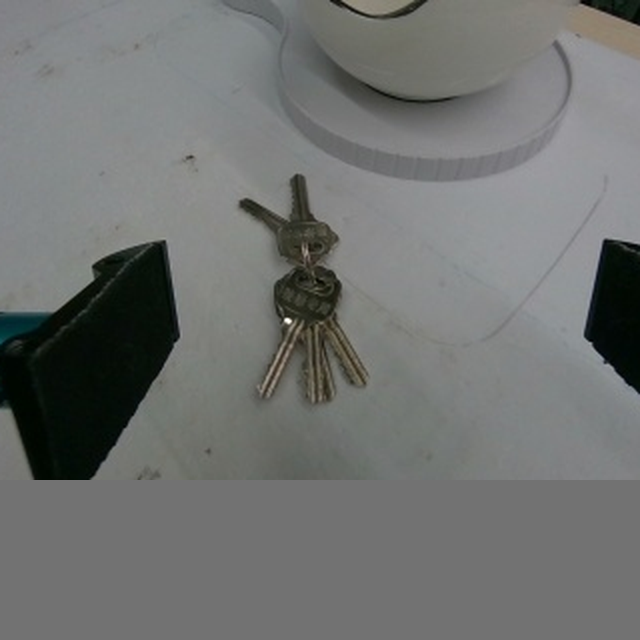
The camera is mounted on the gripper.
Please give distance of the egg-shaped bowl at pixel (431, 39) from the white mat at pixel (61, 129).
7.9in
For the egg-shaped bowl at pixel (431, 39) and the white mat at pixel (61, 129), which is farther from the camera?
the white mat
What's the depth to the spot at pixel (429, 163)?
8.0in
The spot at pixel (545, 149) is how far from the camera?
8.8in
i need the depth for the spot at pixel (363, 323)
6.8in
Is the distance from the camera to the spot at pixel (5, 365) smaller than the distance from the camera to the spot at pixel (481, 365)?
yes
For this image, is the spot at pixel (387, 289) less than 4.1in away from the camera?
no
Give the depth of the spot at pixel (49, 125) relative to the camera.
9.6in
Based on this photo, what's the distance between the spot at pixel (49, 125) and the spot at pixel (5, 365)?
9.1in
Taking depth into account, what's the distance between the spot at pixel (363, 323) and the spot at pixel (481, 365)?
1.8in
